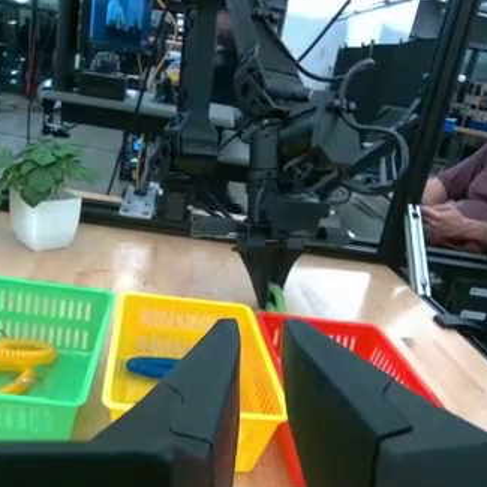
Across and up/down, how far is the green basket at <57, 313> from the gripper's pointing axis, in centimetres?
14 centimetres left / 13 centimetres down.
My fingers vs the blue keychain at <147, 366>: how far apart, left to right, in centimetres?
6 centimetres left.
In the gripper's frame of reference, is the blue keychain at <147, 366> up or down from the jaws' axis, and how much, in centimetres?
17 centimetres down.
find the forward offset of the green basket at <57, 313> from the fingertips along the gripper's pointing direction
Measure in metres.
Around 0.27 metres.
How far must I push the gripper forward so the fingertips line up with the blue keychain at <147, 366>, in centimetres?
Around 24 centimetres.
